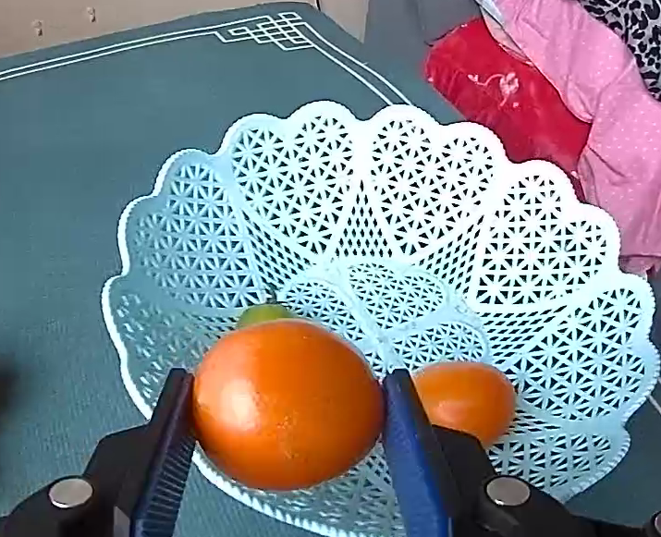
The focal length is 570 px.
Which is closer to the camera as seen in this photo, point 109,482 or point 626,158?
point 109,482

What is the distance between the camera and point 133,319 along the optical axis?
19.4 centimetres

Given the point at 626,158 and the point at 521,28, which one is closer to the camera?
the point at 626,158

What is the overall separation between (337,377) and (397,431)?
1.6cm

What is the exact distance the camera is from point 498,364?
250mm

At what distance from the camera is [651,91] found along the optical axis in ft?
3.25

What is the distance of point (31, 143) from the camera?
334mm

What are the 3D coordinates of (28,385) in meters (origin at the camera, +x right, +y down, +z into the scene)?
(-0.131, 0.053, 0.220)

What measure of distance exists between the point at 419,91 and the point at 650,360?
0.28m

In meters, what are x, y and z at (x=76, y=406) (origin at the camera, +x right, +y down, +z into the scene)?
(-0.106, 0.059, 0.218)

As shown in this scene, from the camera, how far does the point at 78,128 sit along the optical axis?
351mm

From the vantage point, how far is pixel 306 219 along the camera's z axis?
0.29 meters

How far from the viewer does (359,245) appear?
11.61 inches

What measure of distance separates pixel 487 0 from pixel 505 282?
1.32 m

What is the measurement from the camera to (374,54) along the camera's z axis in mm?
462

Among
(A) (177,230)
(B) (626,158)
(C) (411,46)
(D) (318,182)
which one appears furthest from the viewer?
(C) (411,46)

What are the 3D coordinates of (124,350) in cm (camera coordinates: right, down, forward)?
(-6.7, 2.7, 17.6)

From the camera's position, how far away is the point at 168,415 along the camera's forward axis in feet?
0.33

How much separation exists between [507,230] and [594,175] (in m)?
1.02

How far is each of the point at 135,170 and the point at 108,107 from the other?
8.2cm

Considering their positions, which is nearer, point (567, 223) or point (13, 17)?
point (567, 223)

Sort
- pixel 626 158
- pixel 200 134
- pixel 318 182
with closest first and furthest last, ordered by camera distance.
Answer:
pixel 318 182, pixel 200 134, pixel 626 158

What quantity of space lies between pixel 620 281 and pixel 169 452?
208 millimetres
